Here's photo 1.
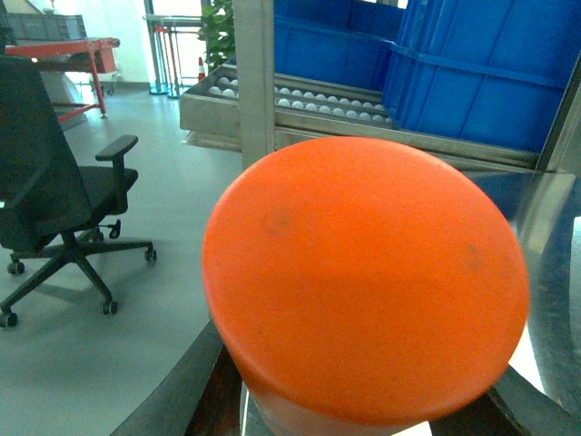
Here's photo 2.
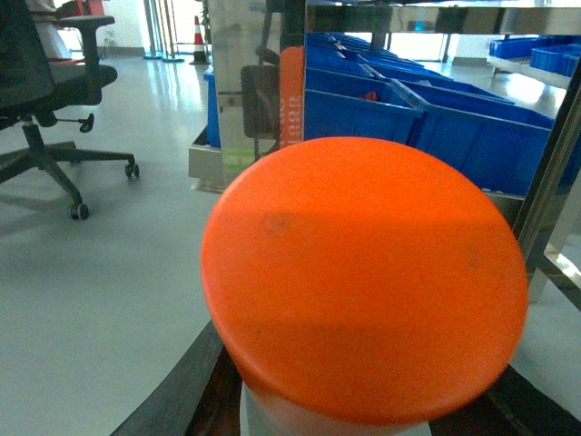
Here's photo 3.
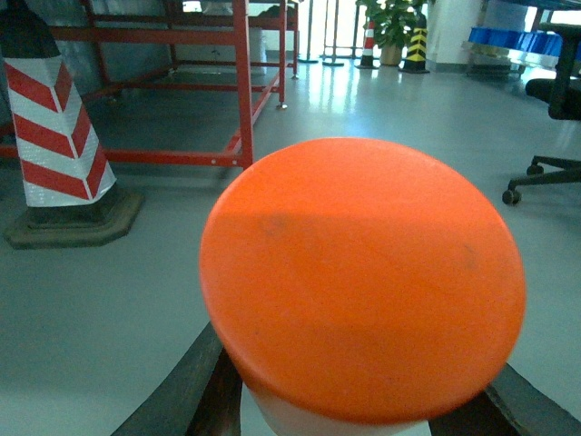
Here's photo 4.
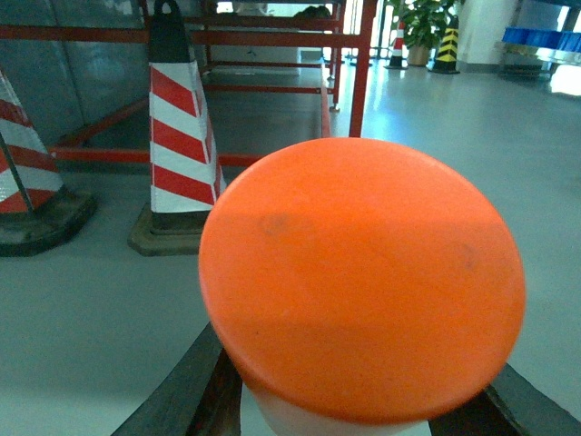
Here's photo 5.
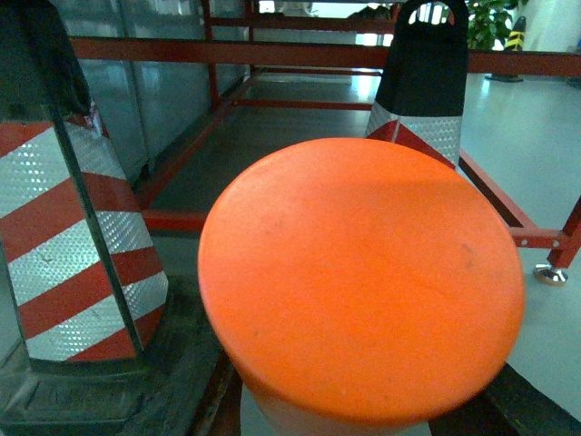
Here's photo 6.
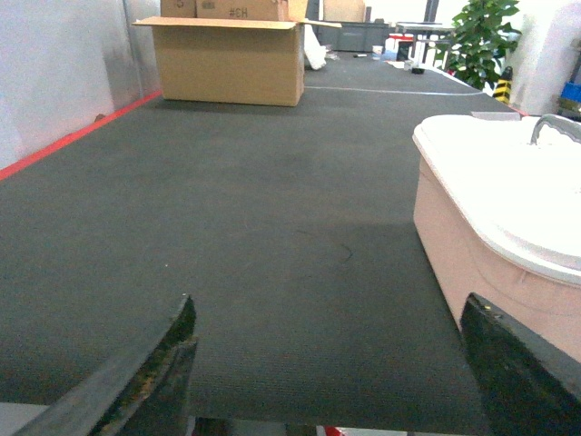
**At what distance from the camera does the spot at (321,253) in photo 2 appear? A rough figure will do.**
The spot at (321,253) in photo 2 sits about 7 cm away.

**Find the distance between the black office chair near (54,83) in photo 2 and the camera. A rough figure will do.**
It's 113 cm away.

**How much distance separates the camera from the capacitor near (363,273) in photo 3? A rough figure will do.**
Around 7 cm.

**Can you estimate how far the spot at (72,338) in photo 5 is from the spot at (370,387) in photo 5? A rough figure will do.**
Estimated: 68 cm.

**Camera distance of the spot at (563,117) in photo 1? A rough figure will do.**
About 71 cm.

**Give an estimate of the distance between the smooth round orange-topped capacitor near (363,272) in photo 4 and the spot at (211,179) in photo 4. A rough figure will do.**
I'd say 106 cm.

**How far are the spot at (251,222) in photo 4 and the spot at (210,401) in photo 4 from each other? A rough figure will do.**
It's about 4 cm.

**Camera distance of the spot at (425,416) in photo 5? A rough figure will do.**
Depth: 6 cm.

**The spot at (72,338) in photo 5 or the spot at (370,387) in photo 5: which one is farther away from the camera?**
It's the spot at (72,338) in photo 5.

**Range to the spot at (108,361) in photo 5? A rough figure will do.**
It's 63 cm away.

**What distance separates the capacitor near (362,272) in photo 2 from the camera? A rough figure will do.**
Depth: 7 cm.

